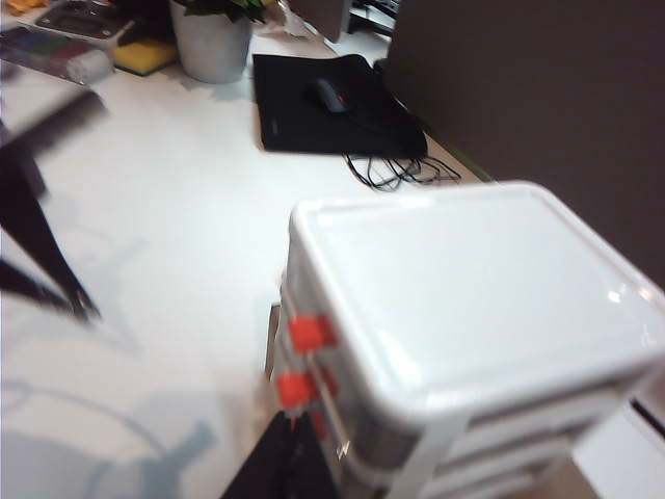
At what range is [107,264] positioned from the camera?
52.3 centimetres

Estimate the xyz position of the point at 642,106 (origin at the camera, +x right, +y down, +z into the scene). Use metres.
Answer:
(0.341, -0.158, 0.531)

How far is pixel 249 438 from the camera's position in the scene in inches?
15.79

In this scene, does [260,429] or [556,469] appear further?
[260,429]

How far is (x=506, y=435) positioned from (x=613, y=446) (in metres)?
0.31

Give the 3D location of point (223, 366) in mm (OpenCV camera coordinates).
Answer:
(-109, 112, 449)

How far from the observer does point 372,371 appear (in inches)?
6.93

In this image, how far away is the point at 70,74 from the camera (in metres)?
0.81

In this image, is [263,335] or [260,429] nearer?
[260,429]

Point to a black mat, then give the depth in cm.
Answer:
[333,104], 83.5 cm

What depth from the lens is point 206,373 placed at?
0.44 metres

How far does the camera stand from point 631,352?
0.669 feet

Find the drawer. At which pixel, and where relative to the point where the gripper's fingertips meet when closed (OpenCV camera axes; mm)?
(468,292), offset (68, -17, 120)

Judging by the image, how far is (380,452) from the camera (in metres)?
0.19

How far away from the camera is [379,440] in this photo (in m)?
0.18

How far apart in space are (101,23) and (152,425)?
0.84m

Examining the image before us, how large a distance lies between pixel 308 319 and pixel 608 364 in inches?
5.14

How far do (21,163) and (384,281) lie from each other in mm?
184

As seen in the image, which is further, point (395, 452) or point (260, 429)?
point (260, 429)
